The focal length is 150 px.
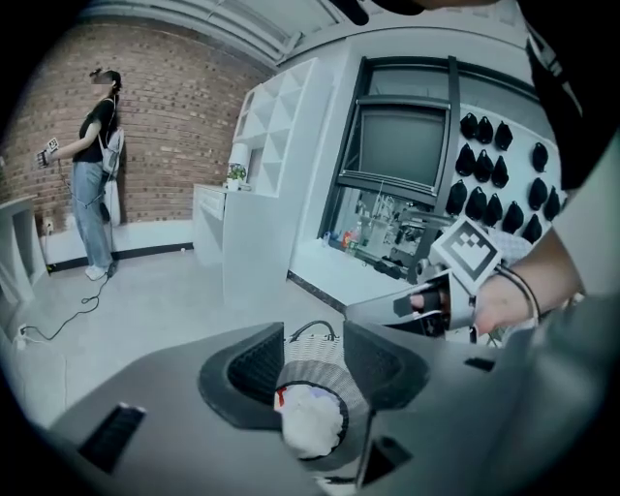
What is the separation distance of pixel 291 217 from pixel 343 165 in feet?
2.36

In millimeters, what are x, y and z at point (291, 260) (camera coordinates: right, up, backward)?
(-207, -101, -1388)

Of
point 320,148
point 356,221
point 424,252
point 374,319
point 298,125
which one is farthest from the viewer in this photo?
point 356,221

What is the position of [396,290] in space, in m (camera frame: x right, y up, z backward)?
(0.617, -0.298, -0.966)

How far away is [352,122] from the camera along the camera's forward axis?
1098 mm

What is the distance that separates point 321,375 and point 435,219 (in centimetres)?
64.5

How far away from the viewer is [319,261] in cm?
120.3

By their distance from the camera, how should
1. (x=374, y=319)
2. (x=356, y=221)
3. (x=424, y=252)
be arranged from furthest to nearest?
(x=356, y=221) → (x=424, y=252) → (x=374, y=319)

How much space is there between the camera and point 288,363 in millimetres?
417

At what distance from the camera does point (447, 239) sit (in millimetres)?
127

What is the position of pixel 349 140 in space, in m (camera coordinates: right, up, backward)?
(0.342, 1.021, -1.159)

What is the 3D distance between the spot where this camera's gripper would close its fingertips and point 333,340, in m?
0.39

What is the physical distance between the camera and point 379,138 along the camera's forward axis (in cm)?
114.9

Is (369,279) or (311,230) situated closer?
(369,279)

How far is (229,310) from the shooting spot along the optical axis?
88.8 centimetres

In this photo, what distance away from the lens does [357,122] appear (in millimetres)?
1129

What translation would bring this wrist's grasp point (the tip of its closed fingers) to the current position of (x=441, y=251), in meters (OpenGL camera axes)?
(0.127, 0.052, -0.014)

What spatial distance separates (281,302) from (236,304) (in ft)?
1.12

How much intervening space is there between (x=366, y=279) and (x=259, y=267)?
31.73 inches

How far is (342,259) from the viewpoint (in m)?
1.28

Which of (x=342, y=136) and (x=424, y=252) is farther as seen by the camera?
(x=342, y=136)

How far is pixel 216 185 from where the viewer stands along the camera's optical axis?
1456 millimetres

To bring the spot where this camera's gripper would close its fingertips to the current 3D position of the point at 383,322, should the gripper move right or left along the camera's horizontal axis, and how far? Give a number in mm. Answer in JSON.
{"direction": "right", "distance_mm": 69}

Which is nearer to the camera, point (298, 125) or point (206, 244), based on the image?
point (298, 125)

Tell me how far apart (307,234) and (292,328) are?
0.80m

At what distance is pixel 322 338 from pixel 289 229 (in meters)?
0.87

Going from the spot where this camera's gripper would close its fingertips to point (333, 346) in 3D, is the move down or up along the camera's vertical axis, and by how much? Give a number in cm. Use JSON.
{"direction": "down", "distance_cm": 26.5}
